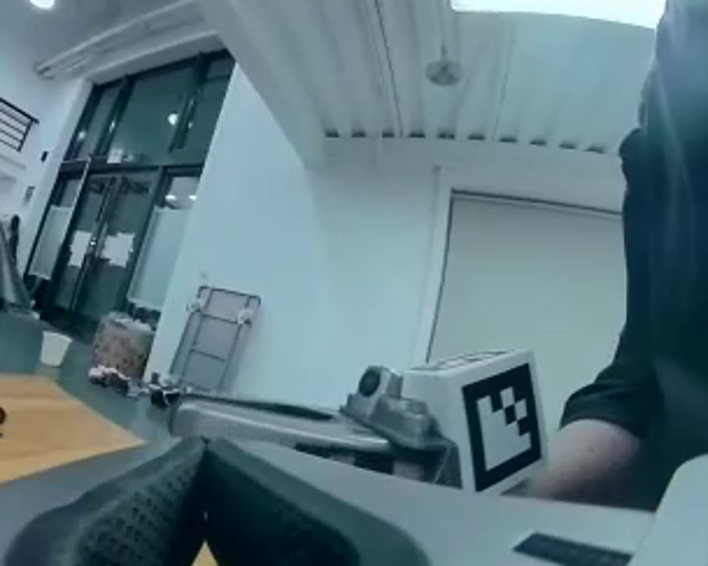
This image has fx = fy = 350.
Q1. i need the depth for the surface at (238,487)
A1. 8.2 centimeters

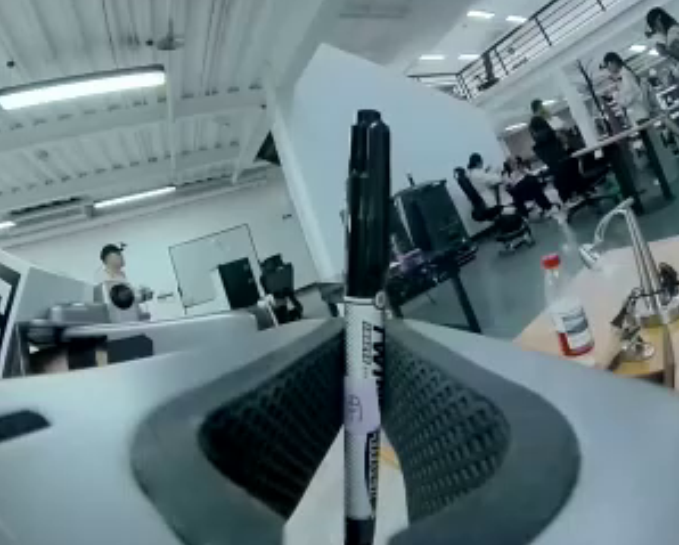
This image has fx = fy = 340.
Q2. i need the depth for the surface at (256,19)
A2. 213.1 centimeters

